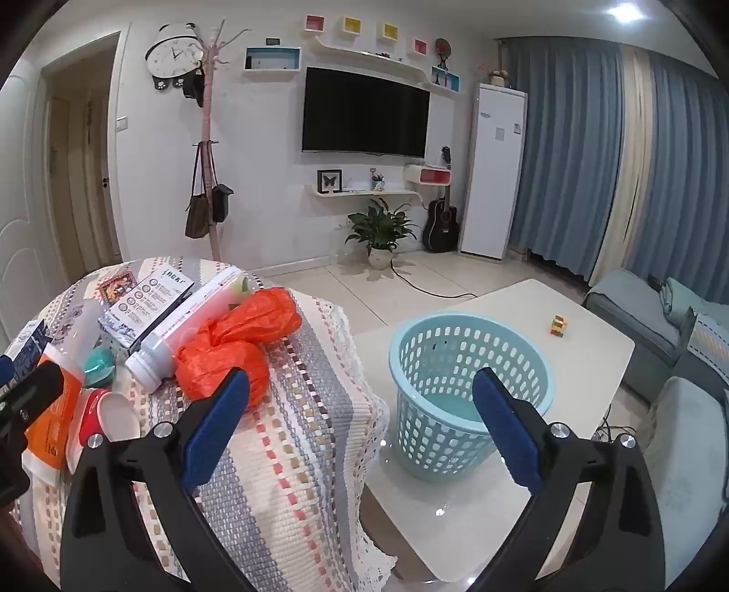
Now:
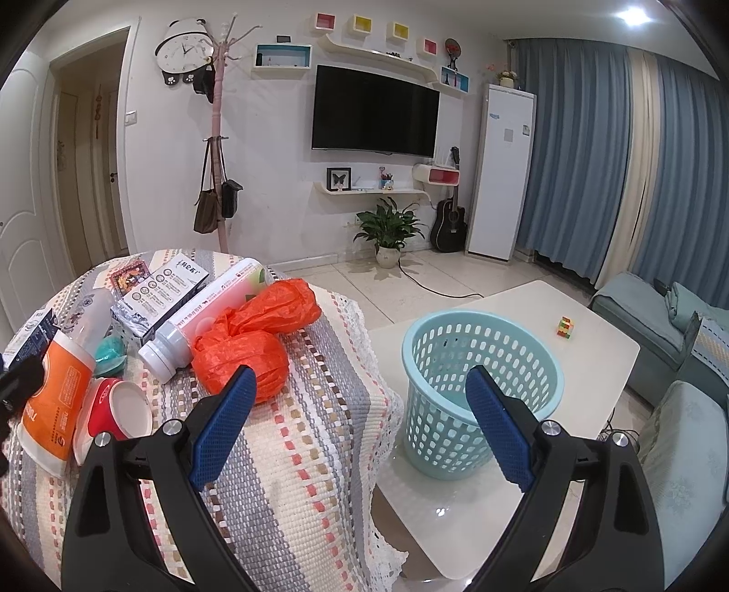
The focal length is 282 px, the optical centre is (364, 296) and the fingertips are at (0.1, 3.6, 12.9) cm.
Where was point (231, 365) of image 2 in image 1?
[212, 375]
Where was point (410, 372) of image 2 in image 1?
[396, 378]
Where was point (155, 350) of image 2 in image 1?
[141, 361]
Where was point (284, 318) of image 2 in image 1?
[264, 328]
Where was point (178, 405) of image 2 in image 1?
[165, 414]
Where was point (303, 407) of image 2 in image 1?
[284, 416]
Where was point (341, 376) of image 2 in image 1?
[323, 384]
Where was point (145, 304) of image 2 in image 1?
[131, 315]
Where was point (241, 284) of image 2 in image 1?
[223, 293]
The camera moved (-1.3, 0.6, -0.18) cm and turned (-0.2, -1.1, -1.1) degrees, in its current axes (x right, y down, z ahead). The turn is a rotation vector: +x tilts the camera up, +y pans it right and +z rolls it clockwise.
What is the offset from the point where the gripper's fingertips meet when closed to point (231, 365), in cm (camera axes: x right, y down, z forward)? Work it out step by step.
Match in image 1: (212, 375)
Lens distortion: too large to triangulate
Depth by eye ~ 17.4 cm
Right of the camera ~ -9.1 cm
Down from the camera ~ 4.7 cm
From the fingertips = (right, down, depth) - fingertips = (-9.1, 4.7, 17.4) - (0.1, 3.6, 12.9) = (-9.2, 1.1, 4.5) cm
Between the fingers? no
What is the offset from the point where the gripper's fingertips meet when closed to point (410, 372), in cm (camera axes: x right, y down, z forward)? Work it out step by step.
Match in image 1: (396, 378)
Lens distortion: small
Corrected for the turn = (396, 378) rotated by (0.2, 1.1, 1.1) degrees = (400, 378)
Parallax in x = 400 - 410 = -10 px
Pixels from centre = 400 - 364 = 36 px
Depth = (focal length * move right - pixels from centre * move ahead) / parallax = (282 * (-1.3) - 36 * (-0.18)) / (-10) = (-366.6 - (-6.48)) / (-10) = -360.12 / (-10) = 36.0 cm
Right of the camera ~ 6.1 cm
Down from the camera ~ 10.2 cm
From the fingertips = (right, down, depth) - fingertips = (6.1, 10.2, 36.0) - (0.1, 3.6, 12.9) = (6.0, 6.6, 23.1) cm
Between the fingers? no
